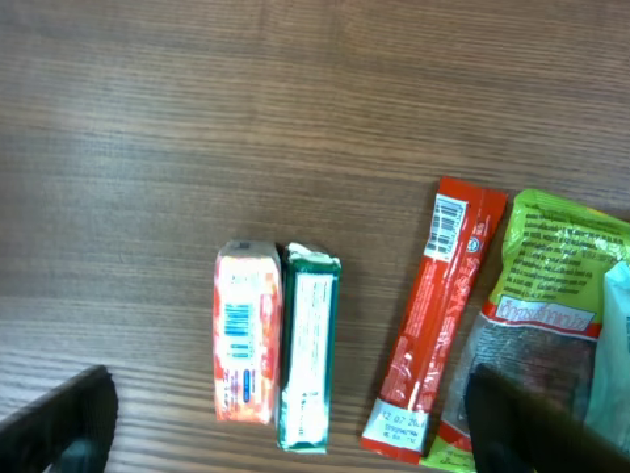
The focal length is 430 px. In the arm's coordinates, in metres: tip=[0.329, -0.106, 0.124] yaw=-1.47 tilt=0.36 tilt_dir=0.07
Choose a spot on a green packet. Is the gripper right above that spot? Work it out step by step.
Green packet: pixel (311, 271)
Going straight down, the gripper lands at: (288, 290)
Gap right in the picture ≈ 0.010 m
Gap up in the picture ≈ 0.009 m
Picture right, in the arm's axes = (cos(yaw), sin(yaw)) = (cos(-1.47), sin(-1.47)) = (0.101, -0.995)
Picture up, in the arm's axes = (-sin(yaw), cos(yaw)) = (0.995, 0.101)
Move = gap right × picture right + gap up × picture up = 0.010 × (0.101, -0.995) + 0.009 × (0.995, 0.101) = (0.010, -0.009) m
Goal = tip + move = (0.329, -0.106) + (0.010, -0.009) = (0.339, -0.115) m
Distance to move = √(0.010² + (-0.009)²) = 0.013 m
Lined up (within 0.02 m)? 0.013 < 0.02, so yes
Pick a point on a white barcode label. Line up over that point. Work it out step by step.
White barcode label: pixel (448, 212)
Going straight down, the gripper lands at: (288, 290)
Gap right in the picture ≈ 0.082 m
Gap up in the picture ≈ 0.036 m
Picture right, in the arm's axes = (cos(yaw), sin(yaw)) = (cos(-1.47), sin(-1.47)) = (0.101, -0.995)
Picture up, in the arm's axes = (-sin(yaw), cos(yaw)) = (0.995, 0.101)
Move = gap right × picture right + gap up × picture up = 0.082 × (0.101, -0.995) + 0.036 × (0.995, 0.101) = (0.044, -0.078) m
Goal = tip + move = (0.329, -0.106) + (0.044, -0.078) = (0.373, -0.184) m
Distance to move = √(0.044² + (-0.078)²) = 0.090 m
Lined up before moving (within 0.02 m)? 0.090 ≥ 0.02, so no
